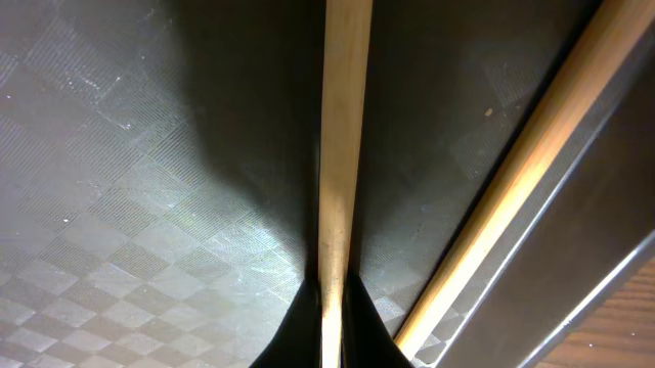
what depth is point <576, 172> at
0.075m.
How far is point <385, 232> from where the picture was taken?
0.087m.
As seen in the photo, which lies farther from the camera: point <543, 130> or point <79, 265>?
Point <79, 265>.
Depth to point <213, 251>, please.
0.090m.
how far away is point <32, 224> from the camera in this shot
0.083m.
